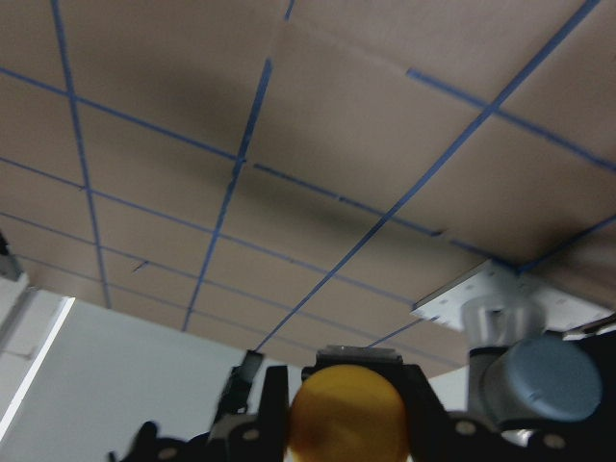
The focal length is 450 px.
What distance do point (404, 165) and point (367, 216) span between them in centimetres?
13.7

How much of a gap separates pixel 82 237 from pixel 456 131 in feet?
2.71

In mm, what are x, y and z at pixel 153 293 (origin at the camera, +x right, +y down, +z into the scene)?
(-420, 167, 1203)

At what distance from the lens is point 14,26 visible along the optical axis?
1.705 feet

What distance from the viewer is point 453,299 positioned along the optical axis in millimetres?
855

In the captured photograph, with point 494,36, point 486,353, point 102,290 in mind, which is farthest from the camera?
point 102,290

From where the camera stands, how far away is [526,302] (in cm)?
79.1

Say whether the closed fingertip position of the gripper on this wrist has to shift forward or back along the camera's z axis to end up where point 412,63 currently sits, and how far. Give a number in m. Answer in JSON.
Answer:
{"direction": "forward", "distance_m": 0.299}

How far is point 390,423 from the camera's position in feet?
0.45

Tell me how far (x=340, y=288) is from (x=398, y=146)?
1.478ft

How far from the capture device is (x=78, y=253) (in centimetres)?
107.0

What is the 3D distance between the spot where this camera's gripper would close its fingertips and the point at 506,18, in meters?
0.39

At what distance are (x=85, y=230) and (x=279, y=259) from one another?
426 millimetres

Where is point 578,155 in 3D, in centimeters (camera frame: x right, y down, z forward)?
(31.2, -8.8, 51.9)

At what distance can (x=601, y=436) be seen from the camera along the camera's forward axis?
56.0 centimetres

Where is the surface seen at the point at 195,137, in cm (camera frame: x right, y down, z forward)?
(-15.9, -13.1, 62.5)

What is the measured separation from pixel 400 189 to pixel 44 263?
99.7 cm

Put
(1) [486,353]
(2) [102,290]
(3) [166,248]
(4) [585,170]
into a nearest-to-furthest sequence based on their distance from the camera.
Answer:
(4) [585,170], (1) [486,353], (3) [166,248], (2) [102,290]

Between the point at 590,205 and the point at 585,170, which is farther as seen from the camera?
the point at 590,205

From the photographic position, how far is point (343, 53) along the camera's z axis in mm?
466

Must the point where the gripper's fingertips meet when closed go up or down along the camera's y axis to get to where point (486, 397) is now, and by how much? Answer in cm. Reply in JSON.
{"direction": "down", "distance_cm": 20.0}

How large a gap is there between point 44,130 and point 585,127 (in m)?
0.73

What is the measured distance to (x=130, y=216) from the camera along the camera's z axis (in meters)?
0.86

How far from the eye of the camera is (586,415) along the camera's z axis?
1.864 ft

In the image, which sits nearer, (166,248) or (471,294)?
(471,294)

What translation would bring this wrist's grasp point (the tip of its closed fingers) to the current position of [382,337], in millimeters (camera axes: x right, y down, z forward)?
(174, 215, 987)
